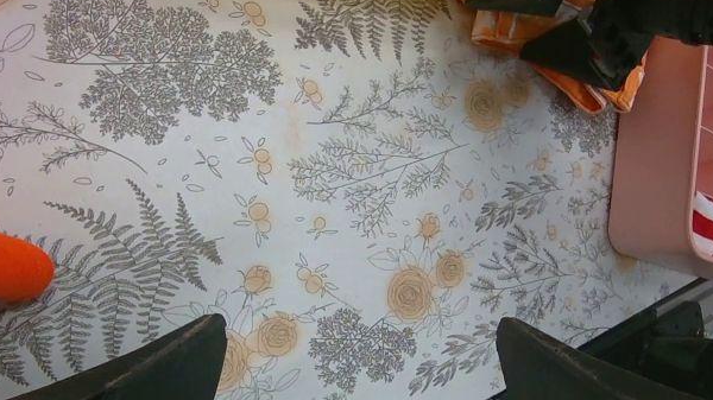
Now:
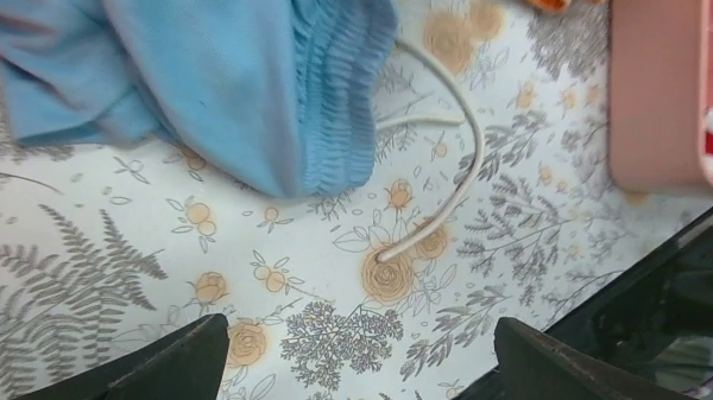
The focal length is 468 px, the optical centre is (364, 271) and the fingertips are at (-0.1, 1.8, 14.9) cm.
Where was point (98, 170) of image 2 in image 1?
[181, 158]
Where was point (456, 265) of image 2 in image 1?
[469, 297]
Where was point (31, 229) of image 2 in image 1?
[114, 199]
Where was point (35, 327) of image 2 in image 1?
[99, 287]
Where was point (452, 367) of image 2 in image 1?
[454, 390]
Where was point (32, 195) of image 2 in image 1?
[122, 169]
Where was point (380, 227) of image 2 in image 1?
[409, 251]
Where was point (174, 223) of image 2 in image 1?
[236, 216]
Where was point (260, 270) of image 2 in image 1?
[303, 271]
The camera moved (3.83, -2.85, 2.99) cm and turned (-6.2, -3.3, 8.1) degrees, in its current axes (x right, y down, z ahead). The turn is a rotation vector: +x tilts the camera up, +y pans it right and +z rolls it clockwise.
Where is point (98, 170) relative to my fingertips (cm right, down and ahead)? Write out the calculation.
Match in image 1: (181, 158)
Lens distortion: small
With the camera's turn undone = (181, 158) rotated by (6.2, 3.3, -8.1) degrees = (189, 132)
Disparity in x = 189 − 98 = 91 px
Pixels from centre = 189 − 364 = -175 px
Depth = (focal length × move right − pixels from centre × move ahead) / disparity = (468 × 3.83 − (-175) × 2.99) / 91 = (1792.44 − (-523.25)) / 91 = 2315.69 / 91 = 25.4 cm
Right of the camera ≈ -14.7 cm
Down from the camera ≈ -5.6 cm
Offset = (right, down, depth) − fingertips = (-14.7, -5.6, 25.4) − (-0.1, 1.8, 14.9) = (-14.6, -7.4, 10.5) cm
Between the fingers? no
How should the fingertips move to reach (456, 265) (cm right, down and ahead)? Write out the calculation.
Match in image 1: (469, 297)
Lens distortion: small
With the camera's turn undone = (469, 297) rotated by (6.2, 3.3, -8.1) degrees = (497, 229)
Disparity in x = 497 − 456 = 41 px
Pixels from centre = 497 − 364 = 133 px
Depth = (focal length × move right − pixels from centre × move ahead) / disparity = (468 × 3.83 − 133 × 2.99) / 41 = (1792.44 − 397.67) / 41 = 1394.77 / 41 = 34.0 cm
Right of the camera = (x − centre x) × depth / focal length = (456 − 364) × 34.0 / 468 = 6.7 cm
Down from the camera = (y − centre y) × depth / focal length = (265 − 271) × 34.0 / 468 = -0.4 cm
Offset = (right, down, depth) − fingertips = (6.7, -0.4, 34.0) − (-0.1, 1.8, 14.9) = (6.8, -2.2, 19.1) cm
Between the fingers? no
